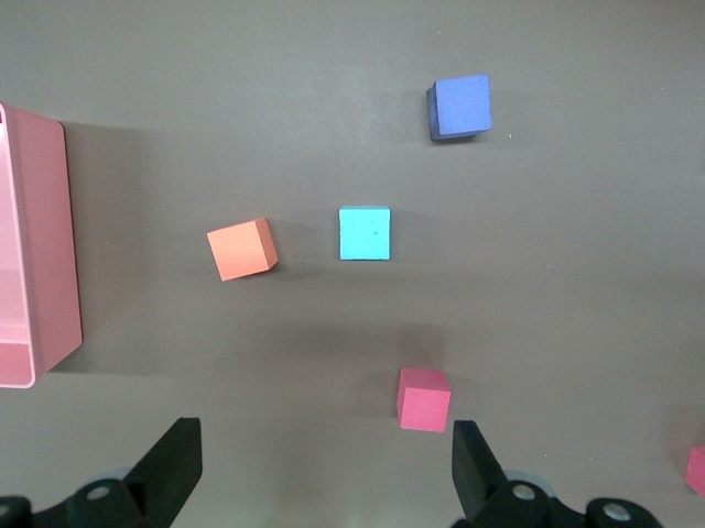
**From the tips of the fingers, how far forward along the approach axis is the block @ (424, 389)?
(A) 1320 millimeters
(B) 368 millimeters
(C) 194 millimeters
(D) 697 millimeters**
(B) 368 millimeters

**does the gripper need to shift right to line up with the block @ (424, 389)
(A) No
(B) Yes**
(B) Yes

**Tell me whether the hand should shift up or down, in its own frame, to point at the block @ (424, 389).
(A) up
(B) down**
(B) down

